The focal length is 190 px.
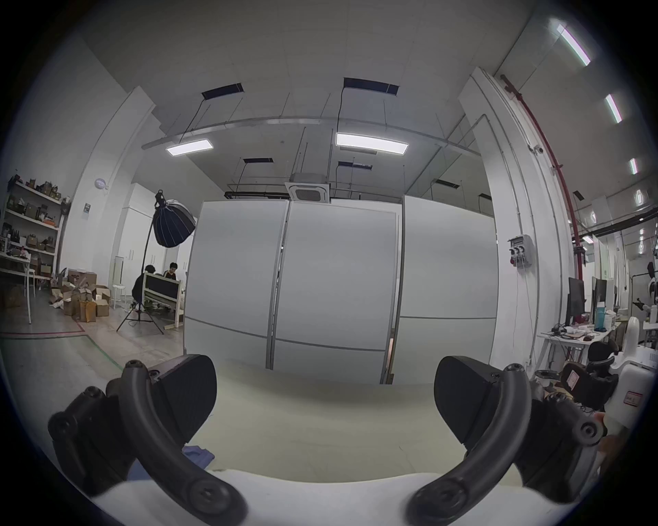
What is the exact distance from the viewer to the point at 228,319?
5.103 ft

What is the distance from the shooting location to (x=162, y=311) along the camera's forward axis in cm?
332.5

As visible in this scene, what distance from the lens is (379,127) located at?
330.3 cm

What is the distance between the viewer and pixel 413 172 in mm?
6307

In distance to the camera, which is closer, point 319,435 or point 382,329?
point 319,435

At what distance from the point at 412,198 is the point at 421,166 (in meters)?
5.652

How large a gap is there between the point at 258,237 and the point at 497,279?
2444mm

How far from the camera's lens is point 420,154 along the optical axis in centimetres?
528.4

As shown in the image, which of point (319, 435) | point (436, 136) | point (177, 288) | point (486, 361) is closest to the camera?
point (319, 435)

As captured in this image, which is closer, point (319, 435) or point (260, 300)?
point (319, 435)

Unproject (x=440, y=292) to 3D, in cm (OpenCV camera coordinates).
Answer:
(100.0, 25.9, 155.0)

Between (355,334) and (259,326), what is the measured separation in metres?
0.810

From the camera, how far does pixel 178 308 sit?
105.86 inches

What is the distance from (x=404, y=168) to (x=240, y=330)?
7086 millimetres

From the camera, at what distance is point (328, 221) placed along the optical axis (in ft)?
5.474

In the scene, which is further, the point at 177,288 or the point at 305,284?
the point at 177,288

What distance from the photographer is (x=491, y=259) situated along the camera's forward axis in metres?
1.593

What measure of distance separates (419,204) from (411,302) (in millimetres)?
918

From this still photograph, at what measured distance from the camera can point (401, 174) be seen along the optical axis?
258.03 inches

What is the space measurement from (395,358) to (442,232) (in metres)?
1.222

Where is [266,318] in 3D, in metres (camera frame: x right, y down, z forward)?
(-0.531, 0.469, 1.554)

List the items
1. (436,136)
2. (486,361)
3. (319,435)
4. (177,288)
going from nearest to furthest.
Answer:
(319,435) → (486,361) → (177,288) → (436,136)

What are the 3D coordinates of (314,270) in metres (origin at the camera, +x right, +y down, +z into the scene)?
(-0.125, 0.058, 1.609)
